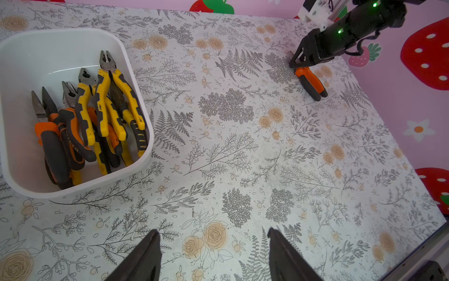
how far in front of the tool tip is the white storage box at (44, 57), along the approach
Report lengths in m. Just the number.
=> 0.220
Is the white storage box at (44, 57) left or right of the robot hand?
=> left
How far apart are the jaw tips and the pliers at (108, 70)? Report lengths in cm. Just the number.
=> 30.8
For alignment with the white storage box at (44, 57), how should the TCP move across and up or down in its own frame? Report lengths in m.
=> left by 0.277, up by 0.094
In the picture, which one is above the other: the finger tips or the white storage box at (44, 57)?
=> the white storage box at (44, 57)
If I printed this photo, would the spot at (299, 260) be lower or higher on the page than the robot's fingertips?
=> lower
